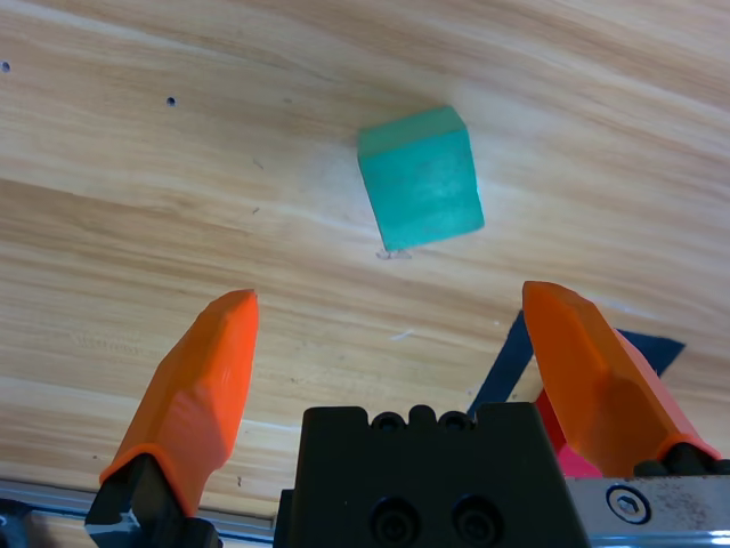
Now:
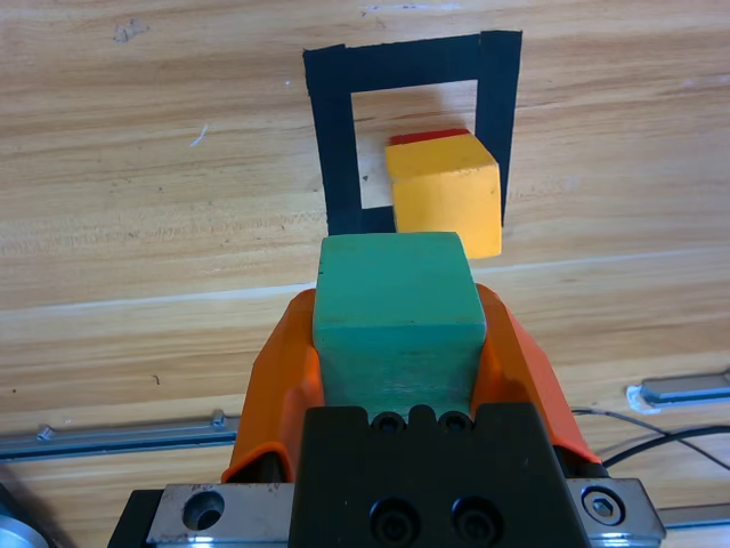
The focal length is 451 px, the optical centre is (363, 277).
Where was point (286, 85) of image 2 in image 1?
[495, 324]
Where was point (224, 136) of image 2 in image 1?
[421, 340]
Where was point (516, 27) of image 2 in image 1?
[683, 341]
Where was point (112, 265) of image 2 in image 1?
[259, 395]
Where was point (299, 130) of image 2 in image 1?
[484, 354]
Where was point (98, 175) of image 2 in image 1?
[294, 334]
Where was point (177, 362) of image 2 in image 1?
[266, 473]
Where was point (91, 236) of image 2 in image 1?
[255, 371]
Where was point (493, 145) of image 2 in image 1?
hidden
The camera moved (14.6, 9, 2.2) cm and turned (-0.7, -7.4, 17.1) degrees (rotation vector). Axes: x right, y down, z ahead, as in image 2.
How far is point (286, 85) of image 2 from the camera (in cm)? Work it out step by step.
Match in image 1: (495, 324)
Lens distortion: small
With the camera's turn undone = (495, 324) rotated by (0.7, 7.4, -17.1) degrees = (568, 269)
Disparity in x = 568 - 286 = 282 px
Pixels from centre = 568 - 363 = 205 px
Depth = (focal length · move right - pixels from centre · move ahead) / disparity = (451 · 14.6 - 205 · 2.2) / 282 = (6584.6 - 451) / 282 = 6133.6 / 282 = 21.8 cm
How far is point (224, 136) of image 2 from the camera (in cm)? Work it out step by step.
Match in image 1: (421, 340)
Lens distortion: small
With the camera's turn undone = (421, 340) rotated by (0.7, 7.4, -17.1) degrees = (496, 307)
Disparity in x = 496 - 224 = 272 px
Pixels from centre = 496 - 363 = 133 px
Depth = (focal length · move right - pixels from centre · move ahead) / disparity = (451 · 14.6 - 133 · 2.2) / 272 = (6584.6 - 292.6) / 272 = 6292 / 272 = 23.1 cm
